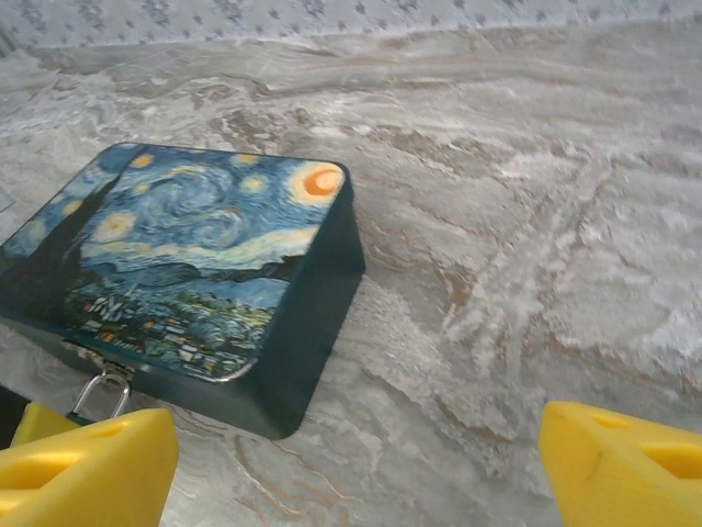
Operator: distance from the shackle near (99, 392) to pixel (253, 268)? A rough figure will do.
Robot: about 14 cm
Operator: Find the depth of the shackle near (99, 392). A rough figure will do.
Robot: about 25 cm
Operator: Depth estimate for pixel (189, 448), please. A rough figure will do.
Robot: about 22 cm
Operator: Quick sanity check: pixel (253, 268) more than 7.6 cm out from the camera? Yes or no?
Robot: yes
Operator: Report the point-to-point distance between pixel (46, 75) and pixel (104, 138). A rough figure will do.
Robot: about 25 cm
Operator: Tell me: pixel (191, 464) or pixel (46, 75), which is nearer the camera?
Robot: pixel (191, 464)
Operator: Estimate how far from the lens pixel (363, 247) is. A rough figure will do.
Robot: about 29 cm
